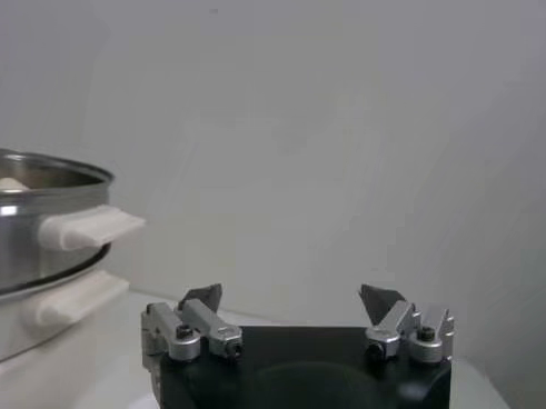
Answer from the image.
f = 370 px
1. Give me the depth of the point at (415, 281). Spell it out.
five hundred fifty-one millimetres
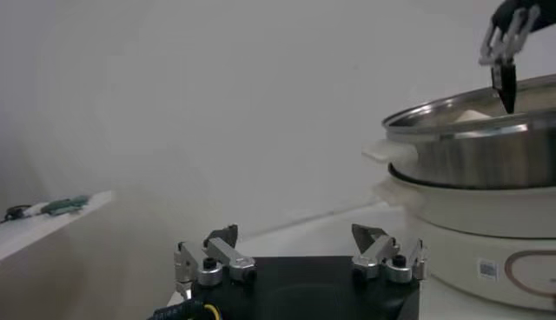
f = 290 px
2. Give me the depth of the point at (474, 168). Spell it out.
two hundred ninety millimetres
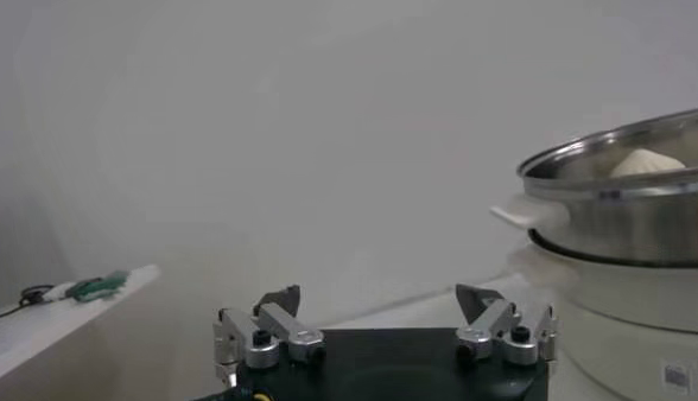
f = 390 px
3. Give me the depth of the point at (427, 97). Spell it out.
six hundred forty-six millimetres
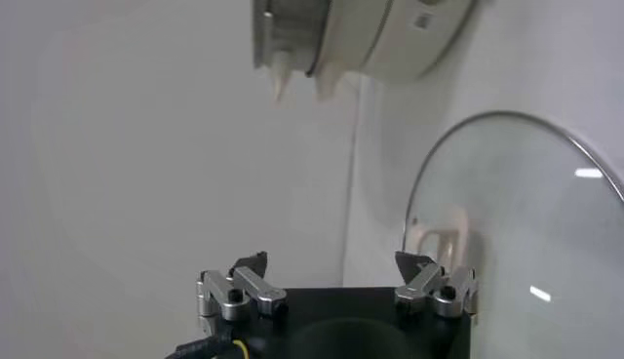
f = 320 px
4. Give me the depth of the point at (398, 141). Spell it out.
four hundred eighty-four millimetres
